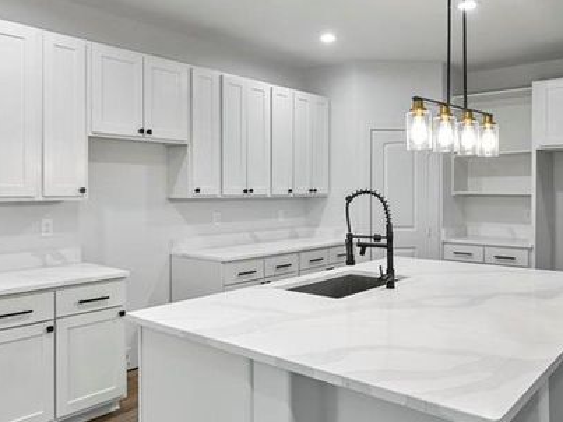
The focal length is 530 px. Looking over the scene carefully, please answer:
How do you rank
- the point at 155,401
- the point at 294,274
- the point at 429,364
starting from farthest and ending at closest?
the point at 294,274 > the point at 155,401 > the point at 429,364

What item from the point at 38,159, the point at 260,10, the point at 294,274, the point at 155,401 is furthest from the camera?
the point at 294,274

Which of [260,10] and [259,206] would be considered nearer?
[260,10]

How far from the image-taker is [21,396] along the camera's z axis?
281 cm

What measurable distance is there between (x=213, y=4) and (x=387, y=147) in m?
2.40

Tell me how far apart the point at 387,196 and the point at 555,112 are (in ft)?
5.52

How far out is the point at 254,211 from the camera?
497cm

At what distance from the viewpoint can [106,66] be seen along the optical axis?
137 inches

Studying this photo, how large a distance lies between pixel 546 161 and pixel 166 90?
3.60 metres

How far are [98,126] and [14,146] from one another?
0.55 m

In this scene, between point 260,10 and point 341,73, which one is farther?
point 341,73

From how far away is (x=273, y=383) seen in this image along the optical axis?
1640mm

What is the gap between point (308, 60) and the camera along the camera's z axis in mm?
5246

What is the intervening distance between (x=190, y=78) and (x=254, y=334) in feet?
8.88

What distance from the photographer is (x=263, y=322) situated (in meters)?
1.96

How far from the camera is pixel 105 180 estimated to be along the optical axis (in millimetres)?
3784

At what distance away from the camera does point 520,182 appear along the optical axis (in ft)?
17.5

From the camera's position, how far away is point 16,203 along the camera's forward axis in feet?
10.8

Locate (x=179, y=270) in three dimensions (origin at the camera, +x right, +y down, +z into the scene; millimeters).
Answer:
(-795, 455, 4167)

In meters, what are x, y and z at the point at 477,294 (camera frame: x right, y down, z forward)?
(0.90, 0.38, 2.46)

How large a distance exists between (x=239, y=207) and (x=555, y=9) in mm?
2916

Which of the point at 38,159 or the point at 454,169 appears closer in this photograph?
the point at 38,159

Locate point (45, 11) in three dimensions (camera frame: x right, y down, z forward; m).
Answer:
(-1.54, -1.31, 3.43)
